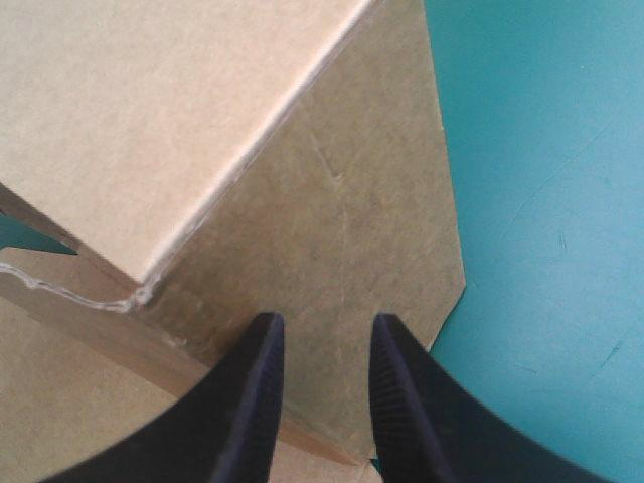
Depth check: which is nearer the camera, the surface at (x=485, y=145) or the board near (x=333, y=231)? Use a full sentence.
For the surface at (x=485, y=145) versus the board near (x=333, y=231), closer to the camera is the board near (x=333, y=231).
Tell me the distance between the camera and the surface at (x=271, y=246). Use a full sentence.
Judging by eye, the surface at (x=271, y=246) is 10.8 centimetres from the camera.
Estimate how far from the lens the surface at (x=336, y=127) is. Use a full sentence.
Relative to the camera, the surface at (x=336, y=127) sits at a depth of 10.7 centimetres.
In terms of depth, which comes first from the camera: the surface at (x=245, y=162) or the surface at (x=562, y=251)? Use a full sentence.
Measured from the camera, the closer of the surface at (x=245, y=162) and the surface at (x=562, y=251) is the surface at (x=245, y=162).
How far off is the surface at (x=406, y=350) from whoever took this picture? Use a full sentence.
The z-distance from the camera to the surface at (x=406, y=350) is 9.9 centimetres.
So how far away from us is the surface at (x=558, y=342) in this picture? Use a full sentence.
The surface at (x=558, y=342) sits 23.4 centimetres from the camera.
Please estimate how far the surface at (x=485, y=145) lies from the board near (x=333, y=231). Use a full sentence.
The distance from the surface at (x=485, y=145) to the board near (x=333, y=231) is 18.4 centimetres.
